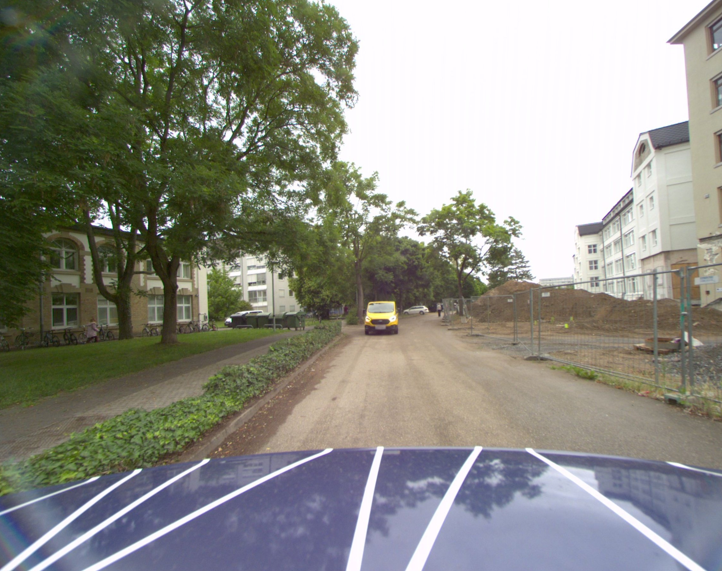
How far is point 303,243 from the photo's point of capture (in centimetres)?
830

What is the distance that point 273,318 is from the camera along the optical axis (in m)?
22.7

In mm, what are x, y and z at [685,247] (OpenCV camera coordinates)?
(33740, -4010, 28036)

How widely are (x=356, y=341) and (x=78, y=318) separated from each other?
18799mm

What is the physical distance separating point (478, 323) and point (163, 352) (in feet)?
66.6

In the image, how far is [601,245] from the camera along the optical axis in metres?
65.2

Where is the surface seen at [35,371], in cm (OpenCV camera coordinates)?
(-935, 251, 897)

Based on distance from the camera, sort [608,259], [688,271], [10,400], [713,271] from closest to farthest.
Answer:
[10,400], [713,271], [688,271], [608,259]

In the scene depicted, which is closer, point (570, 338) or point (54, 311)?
point (570, 338)

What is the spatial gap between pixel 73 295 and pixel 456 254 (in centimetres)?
2674

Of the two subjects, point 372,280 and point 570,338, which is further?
point 372,280

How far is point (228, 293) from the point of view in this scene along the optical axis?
41744mm

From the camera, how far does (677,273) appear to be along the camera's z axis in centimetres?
2832

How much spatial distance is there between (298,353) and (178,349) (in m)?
7.12

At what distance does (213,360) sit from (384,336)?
30.4 feet

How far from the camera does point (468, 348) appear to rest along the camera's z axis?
1137 centimetres

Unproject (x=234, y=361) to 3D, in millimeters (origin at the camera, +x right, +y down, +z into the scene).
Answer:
(-3837, 2355, 9107)

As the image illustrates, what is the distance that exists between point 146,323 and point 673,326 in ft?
106

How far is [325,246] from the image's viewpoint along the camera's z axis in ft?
36.0

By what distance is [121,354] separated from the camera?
36.4ft

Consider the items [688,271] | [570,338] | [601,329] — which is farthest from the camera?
[688,271]

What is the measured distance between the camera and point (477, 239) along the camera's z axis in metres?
25.8

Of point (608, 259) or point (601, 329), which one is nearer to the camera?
point (601, 329)
